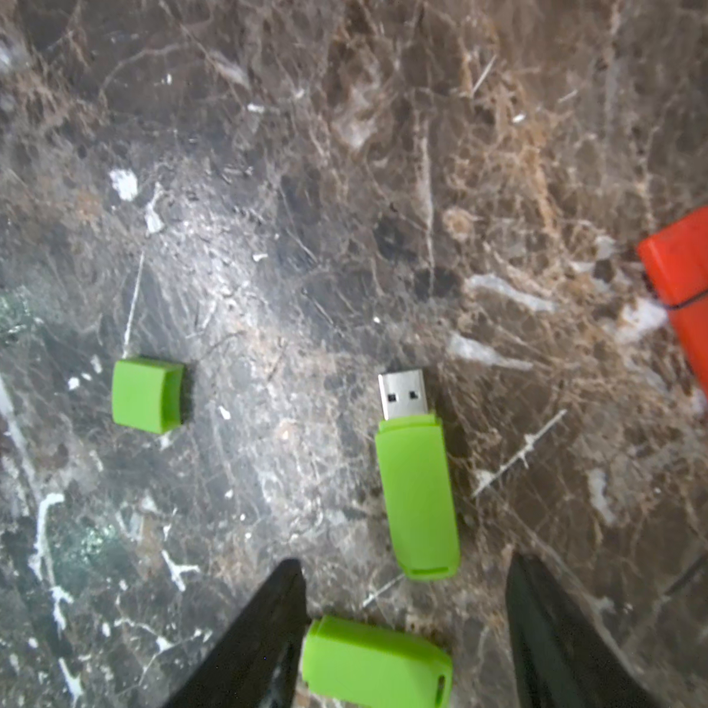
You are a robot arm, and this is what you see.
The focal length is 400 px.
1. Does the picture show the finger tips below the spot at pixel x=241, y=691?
No
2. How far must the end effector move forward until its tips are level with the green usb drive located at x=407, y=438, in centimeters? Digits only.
2.3
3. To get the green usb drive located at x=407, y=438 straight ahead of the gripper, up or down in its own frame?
up
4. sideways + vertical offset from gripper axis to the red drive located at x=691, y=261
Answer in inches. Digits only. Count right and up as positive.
+2.6, +2.5
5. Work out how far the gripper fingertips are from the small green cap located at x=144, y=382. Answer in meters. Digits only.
0.089
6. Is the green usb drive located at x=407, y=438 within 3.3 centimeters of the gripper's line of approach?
Yes
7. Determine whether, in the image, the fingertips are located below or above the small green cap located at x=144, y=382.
Below
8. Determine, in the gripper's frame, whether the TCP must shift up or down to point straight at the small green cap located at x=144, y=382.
up
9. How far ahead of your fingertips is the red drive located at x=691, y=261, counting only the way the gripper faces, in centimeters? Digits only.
3.0
